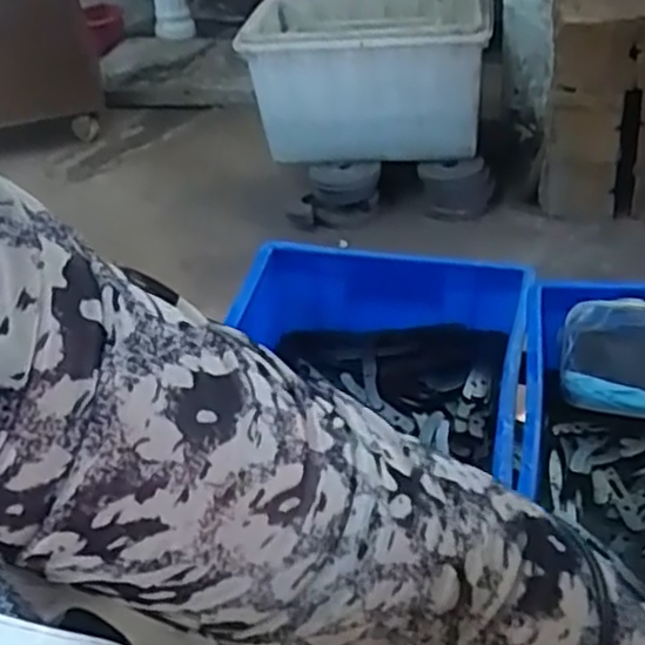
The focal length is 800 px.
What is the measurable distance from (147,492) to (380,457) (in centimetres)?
7.4

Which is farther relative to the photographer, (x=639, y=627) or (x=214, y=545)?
(x=639, y=627)

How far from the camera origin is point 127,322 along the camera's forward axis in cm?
21.3

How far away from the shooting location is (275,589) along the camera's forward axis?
222 millimetres

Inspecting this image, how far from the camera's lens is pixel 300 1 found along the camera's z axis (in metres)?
2.40

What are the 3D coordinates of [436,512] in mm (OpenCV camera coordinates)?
(36, 60, 244)

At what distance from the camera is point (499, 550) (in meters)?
0.25

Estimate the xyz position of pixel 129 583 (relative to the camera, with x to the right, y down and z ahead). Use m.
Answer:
(-0.051, 0.070, 0.214)

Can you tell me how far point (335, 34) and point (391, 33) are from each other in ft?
0.50

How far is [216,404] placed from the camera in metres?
0.22

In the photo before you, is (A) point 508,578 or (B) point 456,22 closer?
(A) point 508,578

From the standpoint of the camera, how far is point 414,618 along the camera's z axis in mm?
242

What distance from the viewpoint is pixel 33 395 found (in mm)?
192

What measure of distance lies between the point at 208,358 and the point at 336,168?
2218 mm

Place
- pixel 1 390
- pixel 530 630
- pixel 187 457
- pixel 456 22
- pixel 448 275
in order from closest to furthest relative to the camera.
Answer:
pixel 1 390, pixel 187 457, pixel 530 630, pixel 448 275, pixel 456 22

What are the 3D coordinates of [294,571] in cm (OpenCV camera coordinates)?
(-0.8, 7.0, 22.2)

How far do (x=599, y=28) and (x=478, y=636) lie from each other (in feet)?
6.60

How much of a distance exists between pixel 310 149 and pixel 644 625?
2202 millimetres

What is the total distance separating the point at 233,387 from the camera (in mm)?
225

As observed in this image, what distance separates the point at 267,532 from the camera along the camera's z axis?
217 mm

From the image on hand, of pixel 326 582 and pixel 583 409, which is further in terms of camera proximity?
pixel 583 409

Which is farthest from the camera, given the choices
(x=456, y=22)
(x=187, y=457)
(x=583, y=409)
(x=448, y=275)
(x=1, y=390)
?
(x=456, y=22)

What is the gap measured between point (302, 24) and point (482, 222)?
74.9cm
